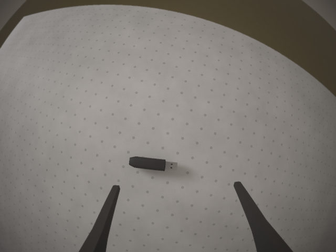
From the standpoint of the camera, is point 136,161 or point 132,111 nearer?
point 136,161

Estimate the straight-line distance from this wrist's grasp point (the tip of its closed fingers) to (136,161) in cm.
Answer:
5.0

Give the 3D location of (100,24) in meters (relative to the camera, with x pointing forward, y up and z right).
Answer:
(0.200, 0.173, -0.116)

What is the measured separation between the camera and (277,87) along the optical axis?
0.182 metres

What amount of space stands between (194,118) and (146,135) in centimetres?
5.7

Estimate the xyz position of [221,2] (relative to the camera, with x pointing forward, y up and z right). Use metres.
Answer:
(1.293, 1.467, 0.635)

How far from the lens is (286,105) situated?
0.176m

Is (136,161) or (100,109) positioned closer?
(136,161)

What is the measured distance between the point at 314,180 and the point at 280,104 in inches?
5.72

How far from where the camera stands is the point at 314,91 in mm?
186

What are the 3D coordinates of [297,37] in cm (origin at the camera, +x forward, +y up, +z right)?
(126.1, 119.9, 175.8)

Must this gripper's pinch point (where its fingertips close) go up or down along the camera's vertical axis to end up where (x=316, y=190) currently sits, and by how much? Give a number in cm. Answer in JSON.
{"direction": "down", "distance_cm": 5.7}

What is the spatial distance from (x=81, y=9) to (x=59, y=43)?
10.0cm

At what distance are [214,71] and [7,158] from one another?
359 mm

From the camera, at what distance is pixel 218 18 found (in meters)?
1.211

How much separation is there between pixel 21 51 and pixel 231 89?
43.2 centimetres

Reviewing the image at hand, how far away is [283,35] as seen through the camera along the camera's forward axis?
1.241 metres

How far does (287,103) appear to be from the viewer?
17.6cm

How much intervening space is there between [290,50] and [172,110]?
1946 mm

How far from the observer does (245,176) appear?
0.154 metres

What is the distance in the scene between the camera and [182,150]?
6.28 inches

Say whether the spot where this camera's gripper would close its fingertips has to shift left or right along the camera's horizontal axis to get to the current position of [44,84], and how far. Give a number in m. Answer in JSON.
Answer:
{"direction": "left", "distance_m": 0.202}

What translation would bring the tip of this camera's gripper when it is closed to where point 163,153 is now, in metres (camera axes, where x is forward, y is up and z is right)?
(0.039, 0.023, -0.014)

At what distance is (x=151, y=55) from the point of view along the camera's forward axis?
18.5 centimetres
